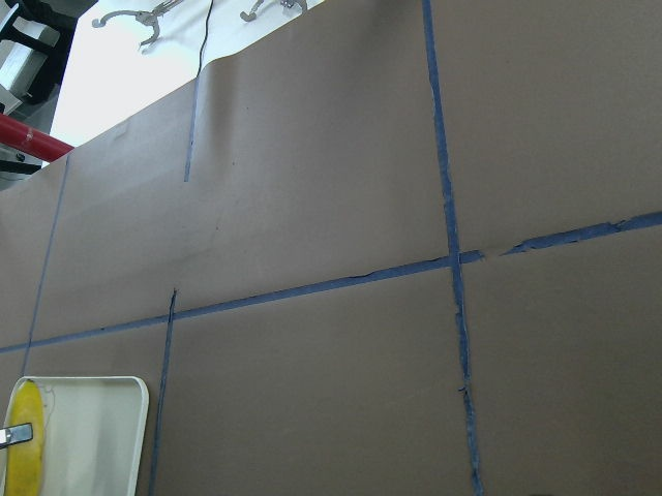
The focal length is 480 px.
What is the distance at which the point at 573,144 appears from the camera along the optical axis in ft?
1.306

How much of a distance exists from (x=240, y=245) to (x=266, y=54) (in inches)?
11.41

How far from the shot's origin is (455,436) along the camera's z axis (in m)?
0.385

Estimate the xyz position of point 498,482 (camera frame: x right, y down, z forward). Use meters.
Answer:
(0.124, 0.177, 0.358)

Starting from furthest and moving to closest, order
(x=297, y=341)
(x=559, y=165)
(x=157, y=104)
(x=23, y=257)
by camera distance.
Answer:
(x=23, y=257)
(x=157, y=104)
(x=297, y=341)
(x=559, y=165)

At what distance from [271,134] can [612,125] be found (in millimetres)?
397

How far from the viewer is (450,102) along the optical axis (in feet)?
1.579

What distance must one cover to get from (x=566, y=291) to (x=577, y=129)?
139mm

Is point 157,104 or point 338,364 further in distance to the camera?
point 157,104

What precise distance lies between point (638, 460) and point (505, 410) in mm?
89

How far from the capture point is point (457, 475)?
1.231 ft

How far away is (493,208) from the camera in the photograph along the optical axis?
0.423 meters

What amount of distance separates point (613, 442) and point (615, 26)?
1.103 ft

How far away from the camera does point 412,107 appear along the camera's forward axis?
0.508 m

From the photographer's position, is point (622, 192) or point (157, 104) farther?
point (157, 104)

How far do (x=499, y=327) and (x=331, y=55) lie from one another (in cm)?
40.1

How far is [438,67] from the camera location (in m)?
0.504

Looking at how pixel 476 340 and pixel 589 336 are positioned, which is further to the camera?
pixel 476 340

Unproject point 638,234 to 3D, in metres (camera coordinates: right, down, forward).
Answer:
(0.226, -0.009, 0.351)

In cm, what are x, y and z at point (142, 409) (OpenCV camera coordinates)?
(-24.0, 20.7, 60.4)

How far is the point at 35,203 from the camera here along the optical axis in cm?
102.4

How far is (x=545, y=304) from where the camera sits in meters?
0.375

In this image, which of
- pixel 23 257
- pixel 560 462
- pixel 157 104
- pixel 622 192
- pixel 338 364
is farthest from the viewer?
pixel 23 257
